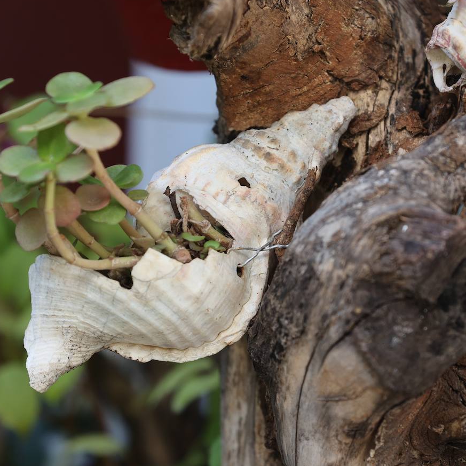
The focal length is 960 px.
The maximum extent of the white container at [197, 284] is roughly 19.1 cm.
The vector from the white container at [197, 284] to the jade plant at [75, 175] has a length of 7.6 cm.
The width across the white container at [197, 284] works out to 7.3 cm.
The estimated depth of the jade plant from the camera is 36.8 cm.
